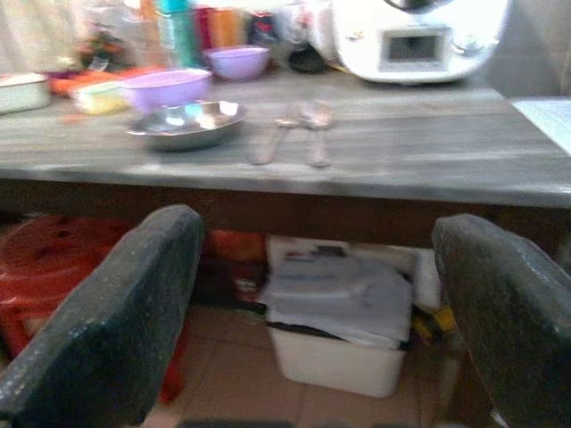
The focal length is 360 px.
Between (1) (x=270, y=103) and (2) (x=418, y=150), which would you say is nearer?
(2) (x=418, y=150)

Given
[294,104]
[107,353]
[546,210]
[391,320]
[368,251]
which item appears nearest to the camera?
[107,353]

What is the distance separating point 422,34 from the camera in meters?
0.635

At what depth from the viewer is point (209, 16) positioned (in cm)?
87.9

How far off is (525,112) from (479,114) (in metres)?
0.073

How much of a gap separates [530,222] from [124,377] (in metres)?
0.351

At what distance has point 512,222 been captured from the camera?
32.0 centimetres

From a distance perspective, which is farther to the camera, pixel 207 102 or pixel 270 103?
pixel 270 103

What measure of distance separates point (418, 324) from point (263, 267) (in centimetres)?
46.1

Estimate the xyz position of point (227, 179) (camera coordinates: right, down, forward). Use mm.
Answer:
(-60, -31, 378)

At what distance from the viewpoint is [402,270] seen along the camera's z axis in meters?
0.922

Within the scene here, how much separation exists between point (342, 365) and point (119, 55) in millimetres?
979

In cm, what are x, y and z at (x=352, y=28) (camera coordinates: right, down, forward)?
(12.5, -33.9, 67.2)

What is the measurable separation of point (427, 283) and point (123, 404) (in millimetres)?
878

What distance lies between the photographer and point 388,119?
50.2 cm

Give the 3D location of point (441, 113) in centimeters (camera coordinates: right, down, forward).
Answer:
(21.9, -13.6, 50.8)

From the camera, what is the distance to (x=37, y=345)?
5.3cm

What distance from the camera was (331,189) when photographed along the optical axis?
1.145 ft

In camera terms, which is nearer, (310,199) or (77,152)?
(310,199)

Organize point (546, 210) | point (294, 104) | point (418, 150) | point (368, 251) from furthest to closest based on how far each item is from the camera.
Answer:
point (368, 251) > point (294, 104) > point (418, 150) > point (546, 210)

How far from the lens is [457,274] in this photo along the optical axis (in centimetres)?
9.0

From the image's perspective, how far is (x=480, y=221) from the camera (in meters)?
0.089

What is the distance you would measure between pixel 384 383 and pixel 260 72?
2.597 feet
